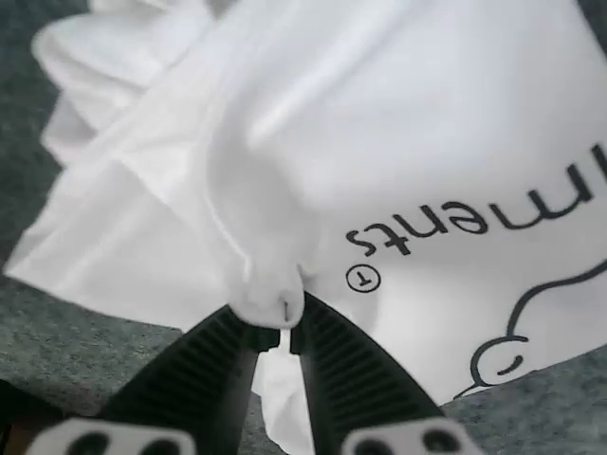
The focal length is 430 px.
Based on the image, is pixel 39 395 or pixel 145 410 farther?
pixel 39 395

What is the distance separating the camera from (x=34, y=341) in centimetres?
20.8

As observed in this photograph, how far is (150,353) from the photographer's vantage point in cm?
20.6

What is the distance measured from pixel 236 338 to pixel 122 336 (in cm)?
11.9

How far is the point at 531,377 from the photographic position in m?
0.19

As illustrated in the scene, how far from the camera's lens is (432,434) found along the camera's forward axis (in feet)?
0.25

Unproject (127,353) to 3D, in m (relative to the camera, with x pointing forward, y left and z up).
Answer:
(0.208, 0.090, -0.061)

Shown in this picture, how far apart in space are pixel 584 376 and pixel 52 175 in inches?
8.98

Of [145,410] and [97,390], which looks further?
[97,390]

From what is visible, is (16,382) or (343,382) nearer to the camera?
(343,382)

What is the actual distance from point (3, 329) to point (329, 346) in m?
0.18

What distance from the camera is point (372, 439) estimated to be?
74 millimetres

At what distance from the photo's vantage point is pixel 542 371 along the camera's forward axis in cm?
18.7

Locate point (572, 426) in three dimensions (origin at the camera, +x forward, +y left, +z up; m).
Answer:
(0.211, -0.128, -0.098)

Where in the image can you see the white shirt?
(397, 142)

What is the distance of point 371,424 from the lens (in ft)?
0.27

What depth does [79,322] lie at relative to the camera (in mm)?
197

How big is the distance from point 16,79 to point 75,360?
0.15 meters
